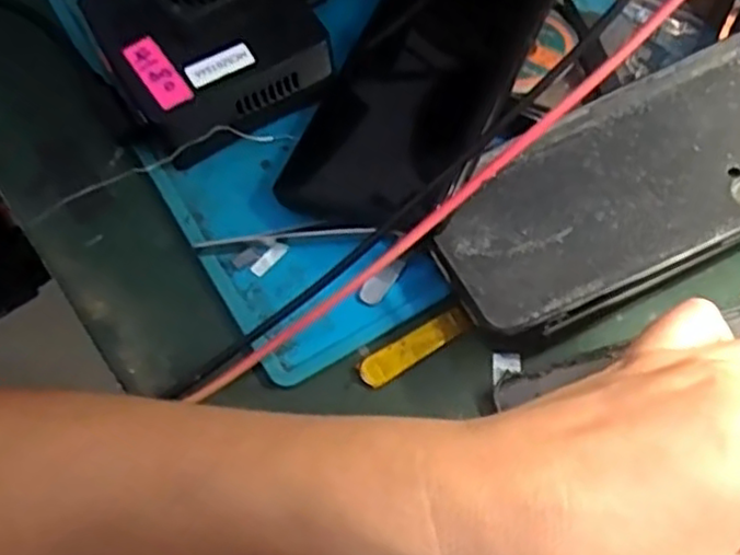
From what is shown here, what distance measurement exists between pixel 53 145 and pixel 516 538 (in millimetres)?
242

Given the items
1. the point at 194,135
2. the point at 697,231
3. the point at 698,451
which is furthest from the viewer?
the point at 194,135

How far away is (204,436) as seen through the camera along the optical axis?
0.213 meters

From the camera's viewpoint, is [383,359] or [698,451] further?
[383,359]

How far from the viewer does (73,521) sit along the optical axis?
8.02 inches

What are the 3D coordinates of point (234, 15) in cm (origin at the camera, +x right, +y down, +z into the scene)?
(-5.0, -9.8, 29.1)

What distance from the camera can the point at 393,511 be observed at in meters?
0.181

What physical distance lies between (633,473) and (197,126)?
205 mm

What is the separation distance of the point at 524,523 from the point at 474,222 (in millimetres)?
133

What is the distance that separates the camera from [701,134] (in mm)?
287

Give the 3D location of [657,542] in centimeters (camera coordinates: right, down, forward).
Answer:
(7.0, 6.4, 17.1)

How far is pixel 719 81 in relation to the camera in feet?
0.965

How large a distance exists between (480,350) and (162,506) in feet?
0.425

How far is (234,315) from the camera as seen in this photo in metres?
0.283

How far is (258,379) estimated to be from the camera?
276mm

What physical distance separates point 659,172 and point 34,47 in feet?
0.842

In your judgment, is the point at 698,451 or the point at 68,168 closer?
the point at 698,451

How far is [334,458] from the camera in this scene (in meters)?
0.195

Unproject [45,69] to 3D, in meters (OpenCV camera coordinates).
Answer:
(-0.129, -0.083, 0.316)

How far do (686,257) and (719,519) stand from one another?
113 millimetres

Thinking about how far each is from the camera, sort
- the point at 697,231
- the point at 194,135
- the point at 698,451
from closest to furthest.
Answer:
1. the point at 698,451
2. the point at 697,231
3. the point at 194,135

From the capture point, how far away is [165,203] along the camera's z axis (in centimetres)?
30.1
